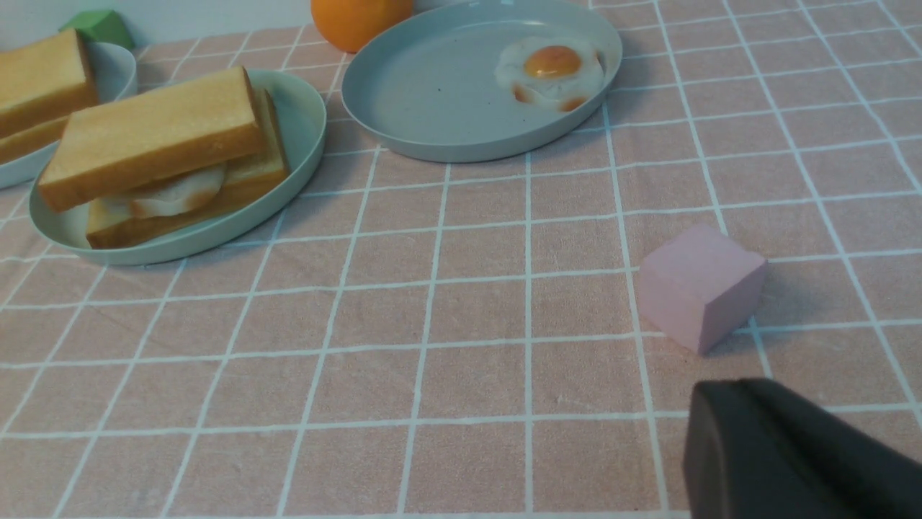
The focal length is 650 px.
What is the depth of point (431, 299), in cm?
31.8
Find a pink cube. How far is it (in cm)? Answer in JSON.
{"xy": [702, 274], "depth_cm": 25.6}
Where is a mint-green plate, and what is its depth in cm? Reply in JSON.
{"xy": [299, 105], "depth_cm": 44.8}
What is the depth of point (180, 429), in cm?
28.6
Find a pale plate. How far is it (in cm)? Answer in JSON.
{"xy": [423, 96], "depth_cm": 44.6}
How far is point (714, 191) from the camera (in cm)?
34.0
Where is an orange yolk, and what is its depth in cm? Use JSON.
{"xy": [555, 62], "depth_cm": 43.9}
